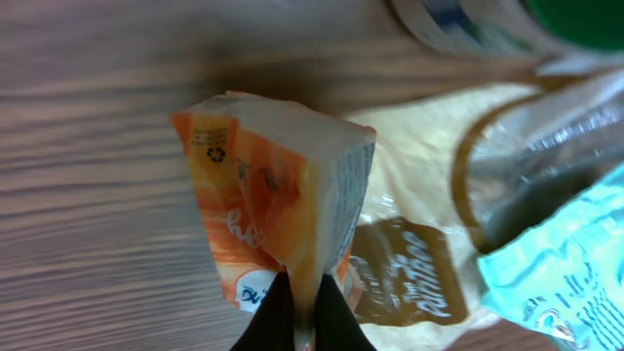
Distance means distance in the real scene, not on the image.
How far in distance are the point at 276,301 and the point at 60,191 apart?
0.103 m

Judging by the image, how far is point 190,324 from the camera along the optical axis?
0.502 ft

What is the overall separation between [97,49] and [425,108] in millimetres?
121

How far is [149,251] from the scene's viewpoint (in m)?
0.136

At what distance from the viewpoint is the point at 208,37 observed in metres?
0.110

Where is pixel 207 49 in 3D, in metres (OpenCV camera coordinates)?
(-0.036, -0.044, 0.111)

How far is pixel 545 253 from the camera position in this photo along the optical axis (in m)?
0.108

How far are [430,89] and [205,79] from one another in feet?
0.289

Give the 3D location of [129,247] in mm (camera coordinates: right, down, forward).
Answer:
(-77, 31, 134)

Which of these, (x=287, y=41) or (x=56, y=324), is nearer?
(x=287, y=41)

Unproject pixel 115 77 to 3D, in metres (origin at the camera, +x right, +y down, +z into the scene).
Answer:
(-0.068, -0.034, 0.110)

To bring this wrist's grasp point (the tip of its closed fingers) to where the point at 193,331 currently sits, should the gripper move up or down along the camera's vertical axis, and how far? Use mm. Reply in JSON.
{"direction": "down", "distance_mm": 43}

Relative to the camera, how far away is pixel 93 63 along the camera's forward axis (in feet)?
0.352

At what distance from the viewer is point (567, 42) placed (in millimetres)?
128

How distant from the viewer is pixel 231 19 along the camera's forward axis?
0.357 feet

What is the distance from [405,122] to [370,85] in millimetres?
20

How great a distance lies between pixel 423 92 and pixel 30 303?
19.0 cm

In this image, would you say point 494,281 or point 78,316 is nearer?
point 494,281

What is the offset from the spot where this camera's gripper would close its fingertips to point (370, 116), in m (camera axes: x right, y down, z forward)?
(0.025, -0.058, 0.031)

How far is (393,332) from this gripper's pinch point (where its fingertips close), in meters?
0.093

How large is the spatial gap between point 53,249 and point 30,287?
0.022 meters

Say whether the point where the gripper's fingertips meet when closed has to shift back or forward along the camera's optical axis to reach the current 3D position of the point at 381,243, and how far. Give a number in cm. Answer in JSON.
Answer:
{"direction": "forward", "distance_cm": 3.9}

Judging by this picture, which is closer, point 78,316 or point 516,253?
point 516,253

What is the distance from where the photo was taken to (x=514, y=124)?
0.129 metres

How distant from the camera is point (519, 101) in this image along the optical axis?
5.10 inches
